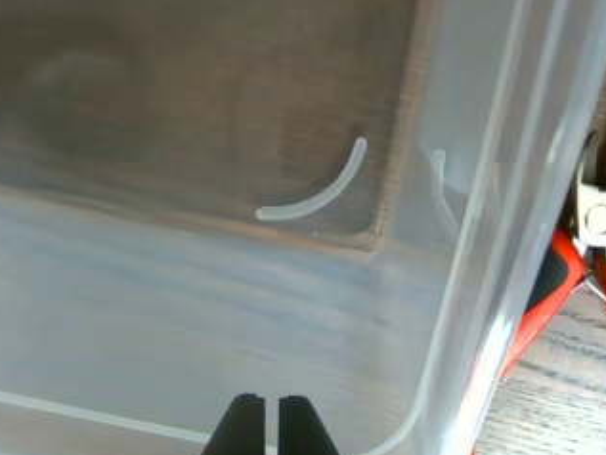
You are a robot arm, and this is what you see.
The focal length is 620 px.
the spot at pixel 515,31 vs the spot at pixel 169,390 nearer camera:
The spot at pixel 515,31
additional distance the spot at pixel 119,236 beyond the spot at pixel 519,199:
3 cm
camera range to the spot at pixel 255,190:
18 cm
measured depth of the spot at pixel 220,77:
17 cm
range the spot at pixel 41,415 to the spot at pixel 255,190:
12 cm
